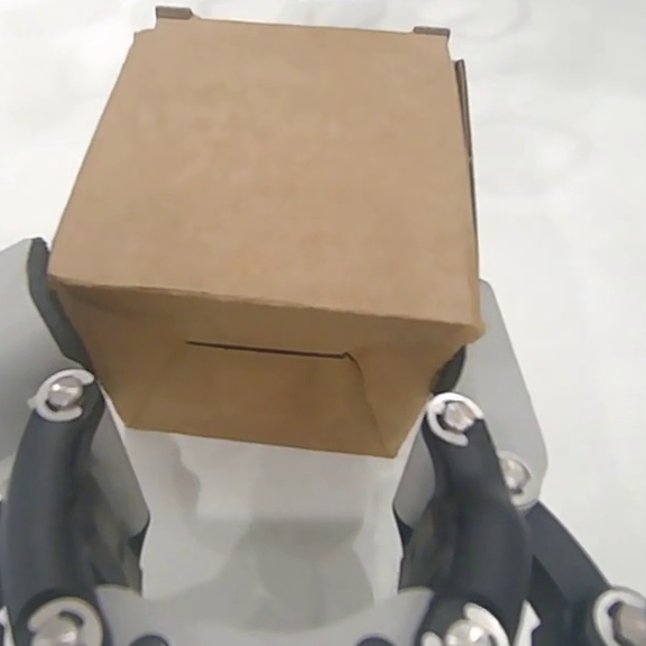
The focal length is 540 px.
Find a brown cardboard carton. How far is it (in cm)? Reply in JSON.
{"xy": [262, 257], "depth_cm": 9.7}
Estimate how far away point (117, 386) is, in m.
0.13
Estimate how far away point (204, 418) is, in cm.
14.4
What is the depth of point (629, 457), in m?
0.16
